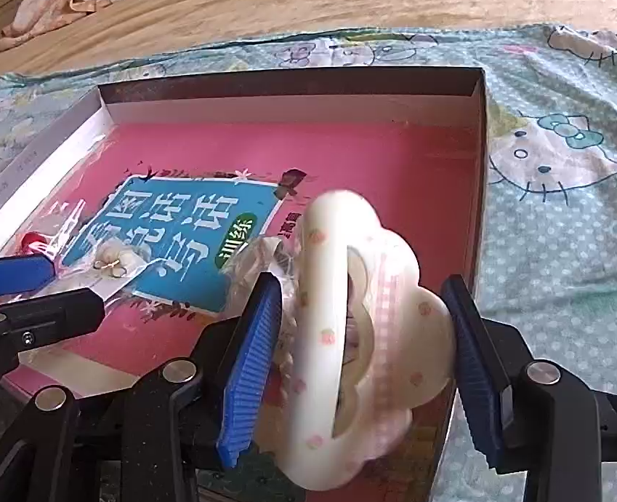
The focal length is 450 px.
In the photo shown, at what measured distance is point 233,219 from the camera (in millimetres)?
225

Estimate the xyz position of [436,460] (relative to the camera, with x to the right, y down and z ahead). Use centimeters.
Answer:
(2.9, 5.3, 9.9)

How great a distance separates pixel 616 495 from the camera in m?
0.100

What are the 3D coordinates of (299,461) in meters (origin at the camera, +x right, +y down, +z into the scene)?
(-0.003, 0.049, 0.096)

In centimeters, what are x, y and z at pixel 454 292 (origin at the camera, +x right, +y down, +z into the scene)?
(3.6, 1.1, 10.8)

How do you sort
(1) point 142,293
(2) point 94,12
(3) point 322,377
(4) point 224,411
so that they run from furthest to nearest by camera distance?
1. (2) point 94,12
2. (1) point 142,293
3. (3) point 322,377
4. (4) point 224,411

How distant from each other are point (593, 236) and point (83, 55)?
644mm

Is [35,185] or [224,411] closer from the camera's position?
[224,411]

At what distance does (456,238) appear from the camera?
0.189 m

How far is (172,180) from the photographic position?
0.875 ft

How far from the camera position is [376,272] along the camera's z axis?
0.108 meters

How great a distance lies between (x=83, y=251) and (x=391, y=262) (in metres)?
0.197

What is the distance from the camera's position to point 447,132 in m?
0.238

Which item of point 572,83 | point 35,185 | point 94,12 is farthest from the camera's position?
point 94,12

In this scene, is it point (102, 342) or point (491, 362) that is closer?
point (491, 362)

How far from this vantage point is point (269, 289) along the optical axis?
0.112 meters

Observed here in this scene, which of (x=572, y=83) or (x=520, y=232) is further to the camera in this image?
(x=572, y=83)

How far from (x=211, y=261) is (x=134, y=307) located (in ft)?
0.145

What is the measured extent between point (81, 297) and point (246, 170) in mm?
125

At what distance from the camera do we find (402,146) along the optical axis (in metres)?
0.239

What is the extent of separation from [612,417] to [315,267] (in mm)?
72

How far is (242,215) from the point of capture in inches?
8.85

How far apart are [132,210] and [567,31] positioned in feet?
1.129
